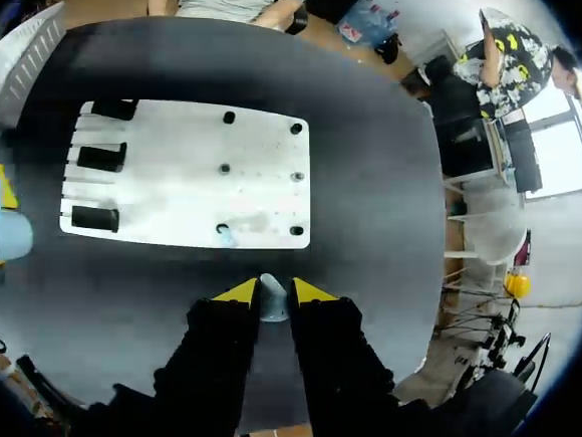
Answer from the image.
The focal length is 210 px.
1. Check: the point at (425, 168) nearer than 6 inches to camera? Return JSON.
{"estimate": false}
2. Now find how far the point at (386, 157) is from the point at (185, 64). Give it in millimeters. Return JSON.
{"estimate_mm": 336}
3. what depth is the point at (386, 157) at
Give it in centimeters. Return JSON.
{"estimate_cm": 31.9}
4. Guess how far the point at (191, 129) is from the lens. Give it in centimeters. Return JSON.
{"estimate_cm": 19.6}
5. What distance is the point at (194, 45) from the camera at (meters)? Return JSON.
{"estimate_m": 0.198}
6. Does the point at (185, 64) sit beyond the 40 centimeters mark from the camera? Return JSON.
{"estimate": false}
